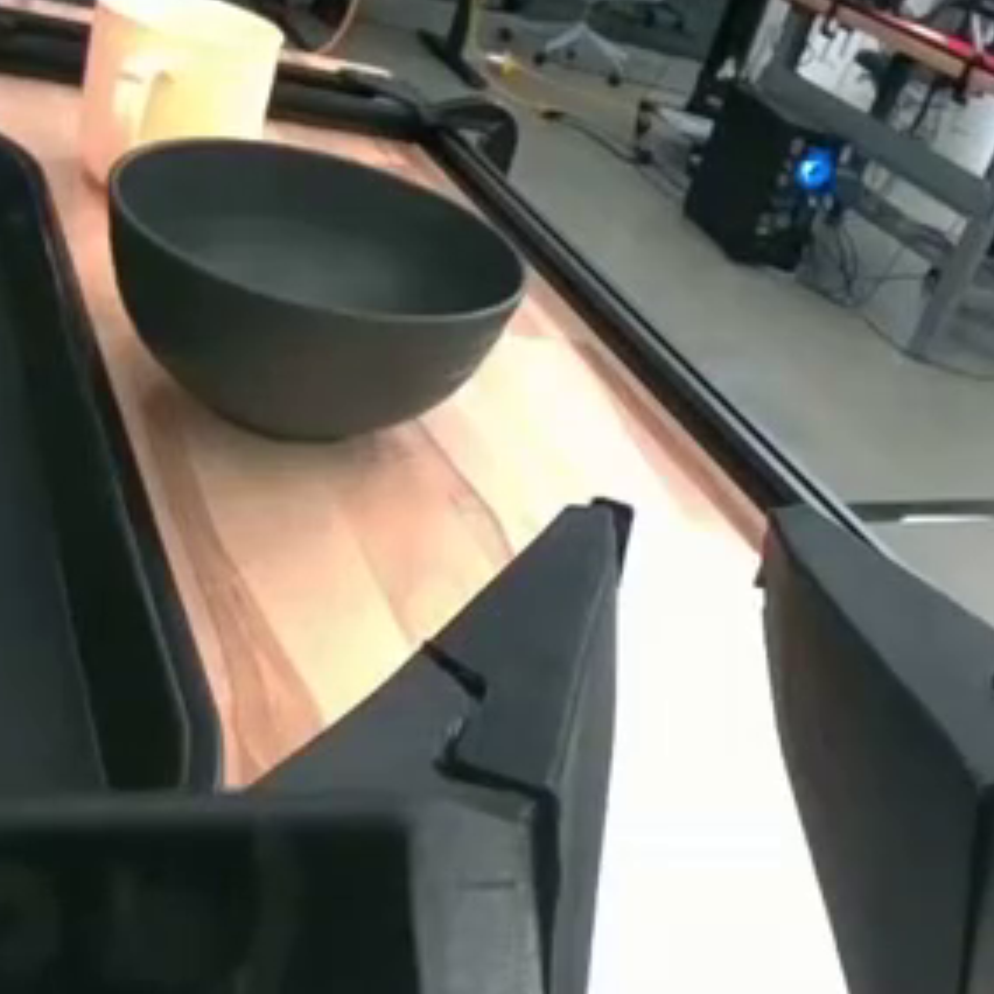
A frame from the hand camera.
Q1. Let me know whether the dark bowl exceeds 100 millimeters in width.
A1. yes

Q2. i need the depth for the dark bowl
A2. ~457 millimeters

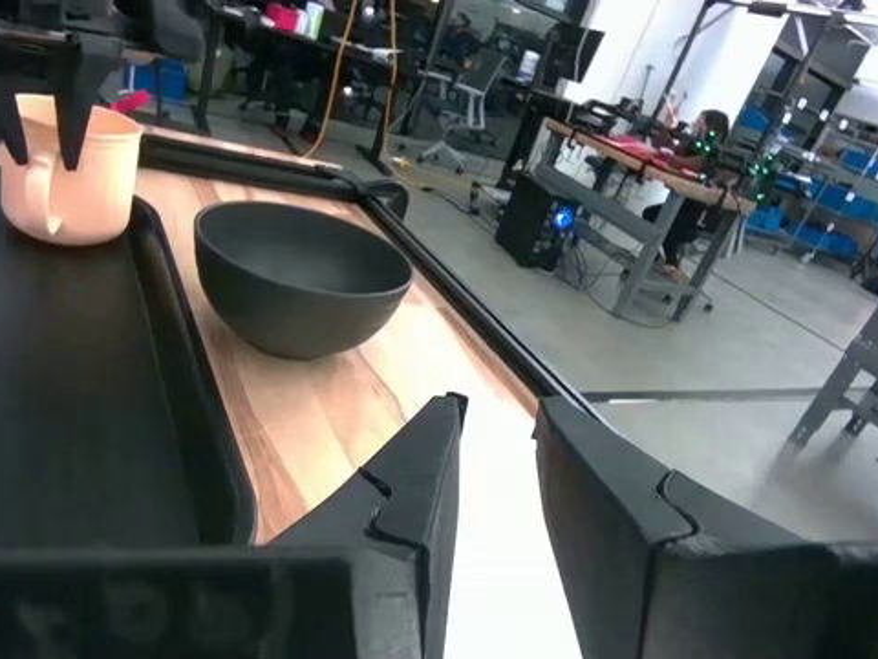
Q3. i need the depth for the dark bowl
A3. ~355 millimeters

